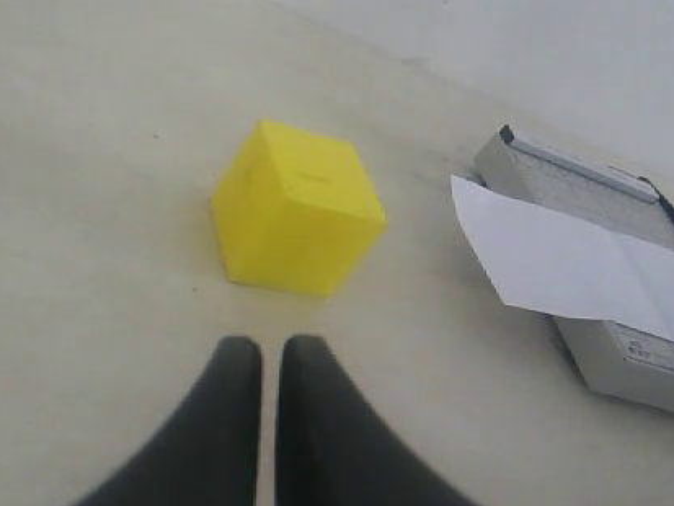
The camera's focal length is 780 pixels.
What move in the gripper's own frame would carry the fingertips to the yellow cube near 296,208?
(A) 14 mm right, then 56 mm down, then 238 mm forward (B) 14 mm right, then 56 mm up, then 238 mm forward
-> A
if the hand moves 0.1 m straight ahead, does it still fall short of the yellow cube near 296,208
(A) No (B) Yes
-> B
